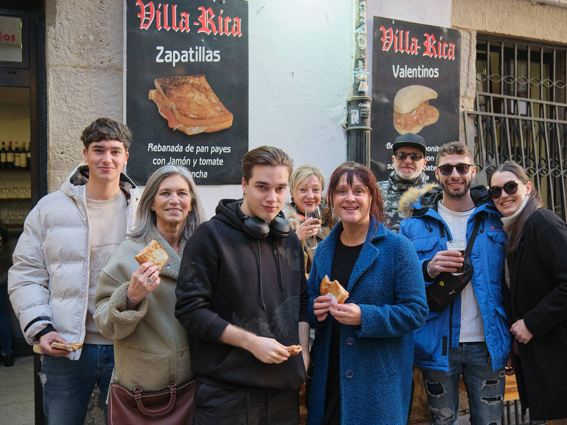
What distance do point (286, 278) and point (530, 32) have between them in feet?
14.7

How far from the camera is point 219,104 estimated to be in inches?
153

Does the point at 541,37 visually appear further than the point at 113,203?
Yes

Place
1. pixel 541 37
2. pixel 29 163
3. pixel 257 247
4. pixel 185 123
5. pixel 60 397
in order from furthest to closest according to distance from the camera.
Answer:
pixel 29 163 → pixel 541 37 → pixel 185 123 → pixel 60 397 → pixel 257 247

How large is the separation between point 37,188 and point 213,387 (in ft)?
7.97

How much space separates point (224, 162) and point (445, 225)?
1939mm

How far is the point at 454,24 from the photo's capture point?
469 centimetres

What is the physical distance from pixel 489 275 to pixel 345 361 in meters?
1.03

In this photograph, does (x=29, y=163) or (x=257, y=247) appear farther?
(x=29, y=163)

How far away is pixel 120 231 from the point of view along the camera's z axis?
8.61 ft

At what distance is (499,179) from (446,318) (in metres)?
0.84

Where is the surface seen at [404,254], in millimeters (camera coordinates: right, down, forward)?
(567, 195, 2194)

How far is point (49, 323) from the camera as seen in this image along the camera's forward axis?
7.88ft

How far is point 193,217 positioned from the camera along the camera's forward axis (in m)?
2.38

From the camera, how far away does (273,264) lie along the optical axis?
2.04 meters

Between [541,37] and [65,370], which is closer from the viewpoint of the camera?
[65,370]

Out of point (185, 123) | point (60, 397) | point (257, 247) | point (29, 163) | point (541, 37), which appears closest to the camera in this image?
point (257, 247)

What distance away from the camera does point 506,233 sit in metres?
2.67

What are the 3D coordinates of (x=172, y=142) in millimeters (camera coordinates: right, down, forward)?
(-876, -554, 3771)

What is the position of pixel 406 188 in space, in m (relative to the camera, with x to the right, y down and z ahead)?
(0.91, -0.18, 3.47)

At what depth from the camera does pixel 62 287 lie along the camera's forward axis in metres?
2.48

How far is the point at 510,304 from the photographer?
2578 millimetres

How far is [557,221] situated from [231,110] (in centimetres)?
255
